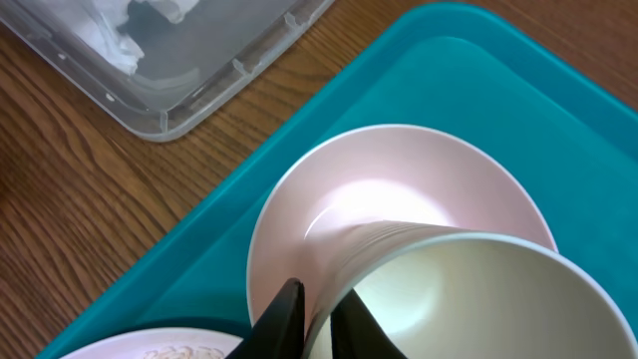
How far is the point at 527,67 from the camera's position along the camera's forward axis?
20.2cm

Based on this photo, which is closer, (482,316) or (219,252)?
(482,316)

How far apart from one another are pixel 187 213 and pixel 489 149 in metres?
0.17

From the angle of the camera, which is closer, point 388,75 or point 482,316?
point 482,316

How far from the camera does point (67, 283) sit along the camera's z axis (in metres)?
0.16

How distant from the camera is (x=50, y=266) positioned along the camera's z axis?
6.29 inches

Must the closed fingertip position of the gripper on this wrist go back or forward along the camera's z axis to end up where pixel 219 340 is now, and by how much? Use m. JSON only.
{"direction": "forward", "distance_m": 0.039}

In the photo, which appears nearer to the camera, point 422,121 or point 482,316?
point 482,316

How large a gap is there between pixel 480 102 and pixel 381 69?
6.5 centimetres

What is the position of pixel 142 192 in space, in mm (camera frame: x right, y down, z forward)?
(-94, 8, 174)

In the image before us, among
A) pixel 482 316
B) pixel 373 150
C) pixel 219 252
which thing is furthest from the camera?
pixel 219 252

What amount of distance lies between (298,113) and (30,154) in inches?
5.89

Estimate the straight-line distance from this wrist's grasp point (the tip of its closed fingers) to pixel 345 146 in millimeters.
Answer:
65

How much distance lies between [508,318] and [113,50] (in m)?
0.22

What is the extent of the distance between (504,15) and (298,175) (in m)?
0.20

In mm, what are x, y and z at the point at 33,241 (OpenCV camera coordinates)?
(-144, 32, 163)

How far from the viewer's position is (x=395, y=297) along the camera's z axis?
133 millimetres

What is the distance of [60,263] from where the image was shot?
0.16m

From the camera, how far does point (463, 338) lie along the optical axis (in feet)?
0.39

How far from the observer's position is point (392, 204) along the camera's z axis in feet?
0.51

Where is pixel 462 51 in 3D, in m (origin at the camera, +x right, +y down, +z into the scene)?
(0.095, -0.083, 0.210)

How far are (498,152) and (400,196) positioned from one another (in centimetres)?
8.0

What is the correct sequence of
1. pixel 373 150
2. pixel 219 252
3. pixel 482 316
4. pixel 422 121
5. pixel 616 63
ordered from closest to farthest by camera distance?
pixel 482 316 < pixel 373 150 < pixel 219 252 < pixel 422 121 < pixel 616 63

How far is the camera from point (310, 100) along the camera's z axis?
0.587 ft

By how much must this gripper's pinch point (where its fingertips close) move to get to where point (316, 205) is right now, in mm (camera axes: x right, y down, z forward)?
(0, -22, 59)

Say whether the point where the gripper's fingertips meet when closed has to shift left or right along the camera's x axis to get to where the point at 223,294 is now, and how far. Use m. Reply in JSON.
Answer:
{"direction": "left", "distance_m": 0.044}

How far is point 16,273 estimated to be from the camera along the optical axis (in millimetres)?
158
